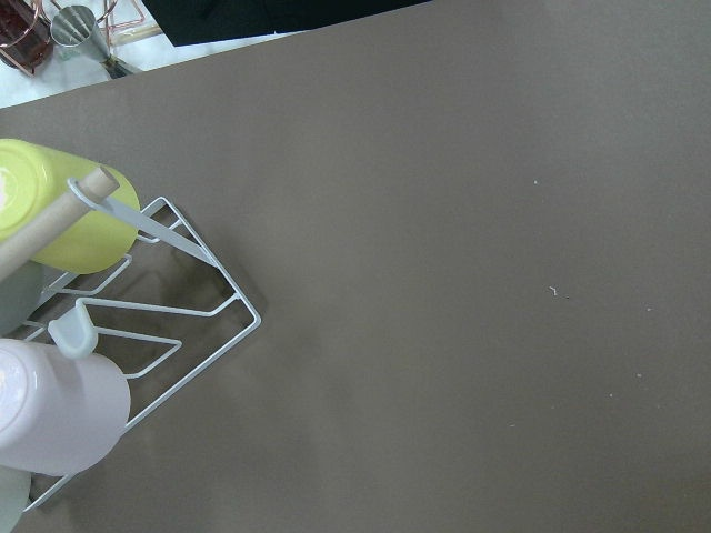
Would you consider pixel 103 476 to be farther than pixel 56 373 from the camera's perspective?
Yes

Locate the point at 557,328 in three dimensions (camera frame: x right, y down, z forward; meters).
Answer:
(0.150, 0.044, 0.386)

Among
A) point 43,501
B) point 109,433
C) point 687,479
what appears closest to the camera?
point 109,433

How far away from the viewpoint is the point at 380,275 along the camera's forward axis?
403 millimetres

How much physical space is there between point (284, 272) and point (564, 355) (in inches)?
8.71

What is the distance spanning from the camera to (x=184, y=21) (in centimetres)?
49.3

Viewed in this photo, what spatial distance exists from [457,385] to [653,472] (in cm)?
14.8

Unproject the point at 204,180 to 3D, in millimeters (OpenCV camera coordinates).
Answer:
(-125, -74, 429)

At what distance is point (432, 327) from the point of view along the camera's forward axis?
0.393 m

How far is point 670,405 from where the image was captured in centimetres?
37.0

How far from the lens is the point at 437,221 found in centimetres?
40.7

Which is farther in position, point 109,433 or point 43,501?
point 43,501

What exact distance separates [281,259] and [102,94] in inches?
8.68

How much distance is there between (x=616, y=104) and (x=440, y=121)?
14.0 cm

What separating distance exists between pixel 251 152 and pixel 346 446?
0.247m

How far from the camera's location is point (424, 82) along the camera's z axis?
429 millimetres

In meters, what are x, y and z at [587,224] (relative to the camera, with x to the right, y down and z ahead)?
(0.178, -0.034, 0.397)

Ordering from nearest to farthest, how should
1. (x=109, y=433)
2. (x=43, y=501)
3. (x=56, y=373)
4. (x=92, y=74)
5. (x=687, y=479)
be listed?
(x=56, y=373) < (x=109, y=433) < (x=687, y=479) < (x=43, y=501) < (x=92, y=74)

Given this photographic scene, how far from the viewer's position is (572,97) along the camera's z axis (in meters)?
0.416

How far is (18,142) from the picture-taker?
26.9 centimetres

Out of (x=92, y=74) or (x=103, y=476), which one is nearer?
(x=103, y=476)

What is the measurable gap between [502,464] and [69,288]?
0.364 metres

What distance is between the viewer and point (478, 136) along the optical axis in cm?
41.7
